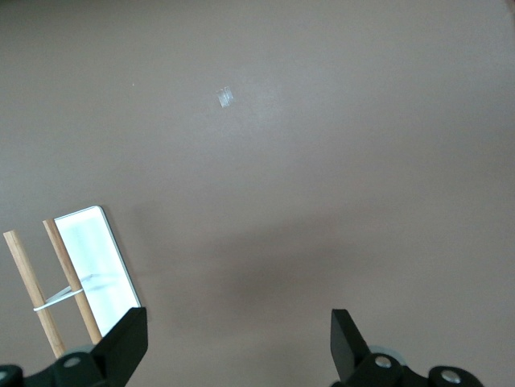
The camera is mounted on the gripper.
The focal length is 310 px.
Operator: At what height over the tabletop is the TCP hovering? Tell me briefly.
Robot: The tips are 40 centimeters up.
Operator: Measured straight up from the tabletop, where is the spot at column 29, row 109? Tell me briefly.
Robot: It's 0 centimeters up.
